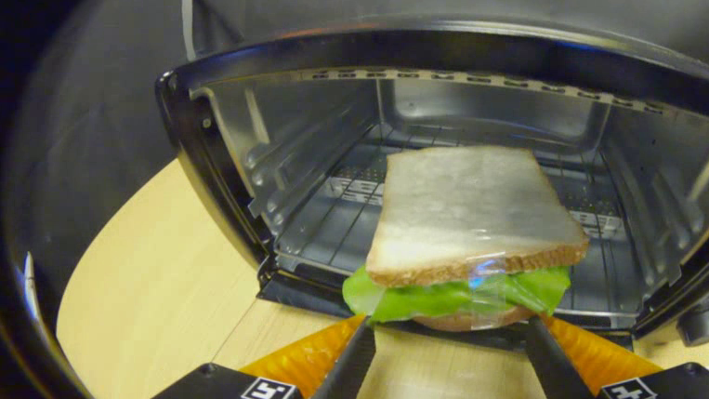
### So how far away from us is the black electric oven at pixel <222, 135> in this picture?
15.8 cm

### So how far away from us is pixel <247, 126> in this picture?
17.1 cm

### So how far away from us is pixel <302, 87> in this picture?
21.1 cm

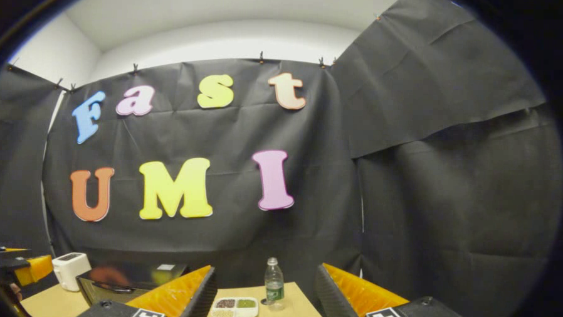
### So how far away from us is the oven at pixel <125, 279> in this picture?
34.2 cm

### So how far away from us is pixel <226, 95> in this picture?
103.1 cm

### So how far away from us is pixel <264, 98> in this picture?
107.2 cm

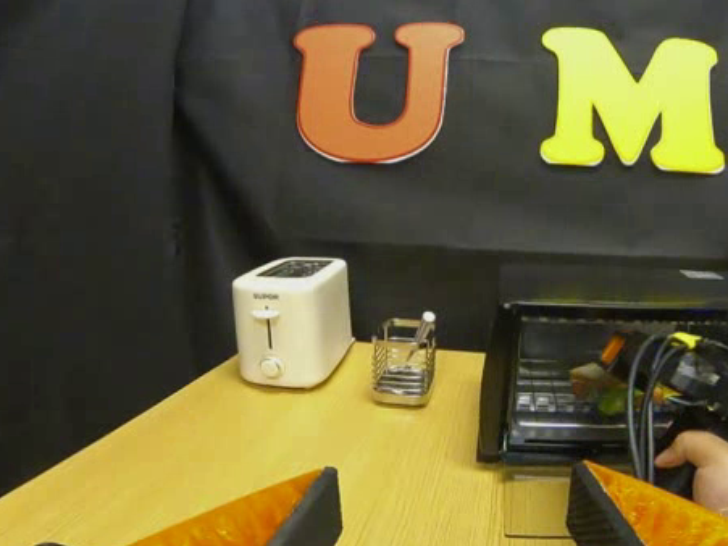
### So how far away from us is pixel <213, 272> in this picture?
103.6 cm

### So how far away from us is pixel <131, 453> in this picture?
49.9 cm

### So how far away from us is pixel <75, 225> in this picture?
77.8 cm

